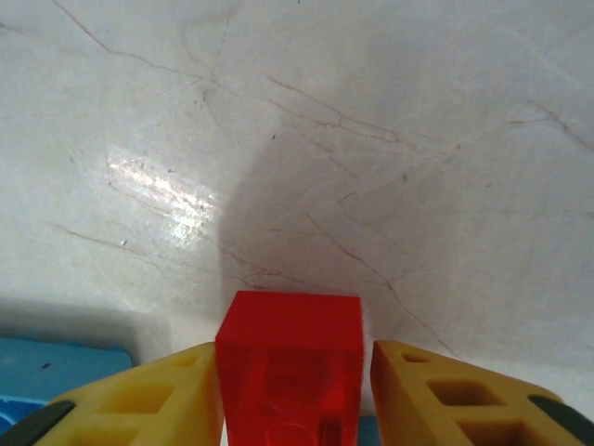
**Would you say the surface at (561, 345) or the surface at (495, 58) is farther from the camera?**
Measured from the camera, the farther of the surface at (561, 345) and the surface at (495, 58) is the surface at (561, 345).

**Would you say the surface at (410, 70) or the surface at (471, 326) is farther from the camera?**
Measured from the camera, the farther of the surface at (410, 70) and the surface at (471, 326) is the surface at (471, 326).

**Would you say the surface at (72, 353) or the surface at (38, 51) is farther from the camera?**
Measured from the camera, the farther of the surface at (72, 353) and the surface at (38, 51) is the surface at (72, 353).

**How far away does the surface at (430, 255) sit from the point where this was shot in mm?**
Seen from the camera, the surface at (430, 255) lies at a depth of 89 mm.

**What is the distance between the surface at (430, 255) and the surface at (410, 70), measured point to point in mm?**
The straight-line distance between the surface at (430, 255) and the surface at (410, 70) is 43 mm.

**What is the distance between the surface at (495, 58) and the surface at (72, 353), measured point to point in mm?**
In the real scene, the surface at (495, 58) and the surface at (72, 353) are separated by 131 mm, point to point.

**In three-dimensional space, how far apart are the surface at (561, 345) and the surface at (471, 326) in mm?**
The surface at (471, 326) lies at a distance from the surface at (561, 345) of about 24 mm.

